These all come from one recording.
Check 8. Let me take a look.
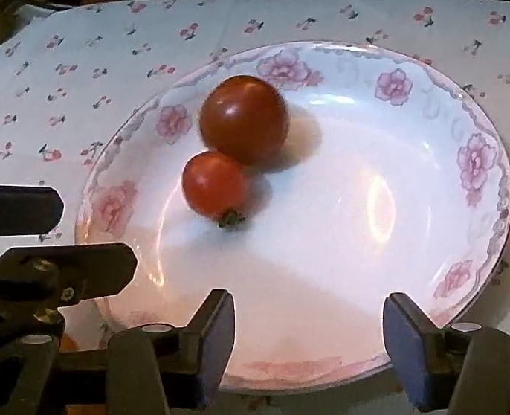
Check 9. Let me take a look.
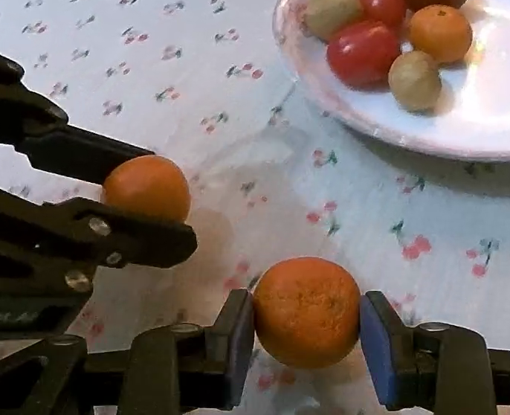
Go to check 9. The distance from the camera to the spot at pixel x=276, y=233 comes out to 222 mm.
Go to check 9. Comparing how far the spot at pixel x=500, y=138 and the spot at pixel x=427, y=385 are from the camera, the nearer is the spot at pixel x=427, y=385.
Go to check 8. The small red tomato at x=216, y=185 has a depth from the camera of 235 mm.
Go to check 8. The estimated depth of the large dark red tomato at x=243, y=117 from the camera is 236 mm.
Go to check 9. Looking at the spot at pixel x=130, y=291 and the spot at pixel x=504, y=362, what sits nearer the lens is the spot at pixel x=504, y=362.
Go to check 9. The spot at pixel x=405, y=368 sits 94 mm from the camera.
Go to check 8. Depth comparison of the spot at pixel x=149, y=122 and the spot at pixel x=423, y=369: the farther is the spot at pixel x=149, y=122.
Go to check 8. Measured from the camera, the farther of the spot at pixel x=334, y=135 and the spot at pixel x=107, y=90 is the spot at pixel x=107, y=90.
